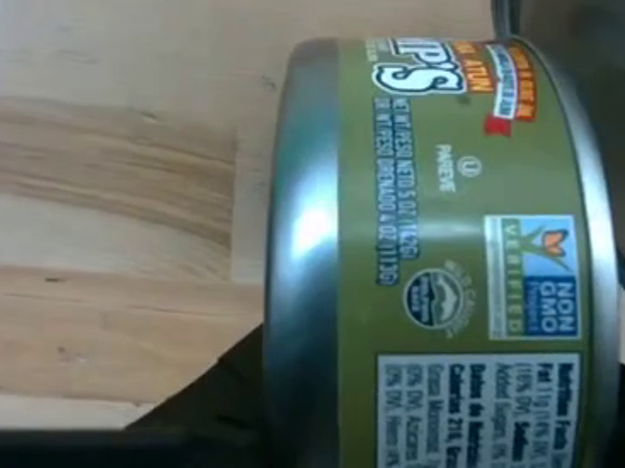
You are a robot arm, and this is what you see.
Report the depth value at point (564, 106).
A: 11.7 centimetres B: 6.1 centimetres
B
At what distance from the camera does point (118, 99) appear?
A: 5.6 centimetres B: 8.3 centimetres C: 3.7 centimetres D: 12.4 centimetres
D
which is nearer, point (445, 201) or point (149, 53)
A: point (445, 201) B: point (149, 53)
A
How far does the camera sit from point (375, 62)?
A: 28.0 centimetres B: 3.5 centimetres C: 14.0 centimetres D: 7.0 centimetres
D
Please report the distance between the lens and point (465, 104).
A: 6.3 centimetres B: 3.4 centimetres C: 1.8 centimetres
A
